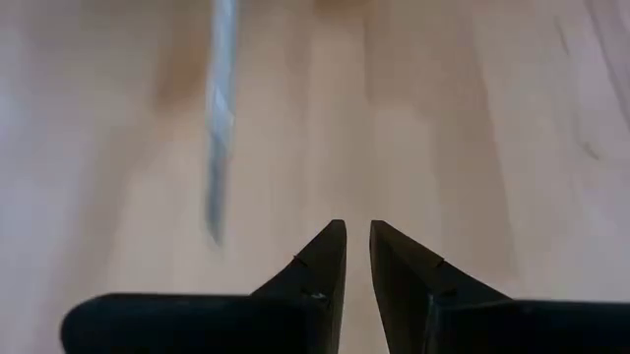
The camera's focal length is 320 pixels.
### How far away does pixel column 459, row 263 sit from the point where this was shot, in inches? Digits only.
8.2

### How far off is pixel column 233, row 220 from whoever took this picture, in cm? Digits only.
22.7

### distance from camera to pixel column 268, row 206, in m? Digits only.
0.229

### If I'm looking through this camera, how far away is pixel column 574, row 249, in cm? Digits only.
20.5

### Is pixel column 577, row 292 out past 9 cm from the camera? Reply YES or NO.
YES

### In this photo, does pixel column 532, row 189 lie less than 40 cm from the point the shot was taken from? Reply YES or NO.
YES

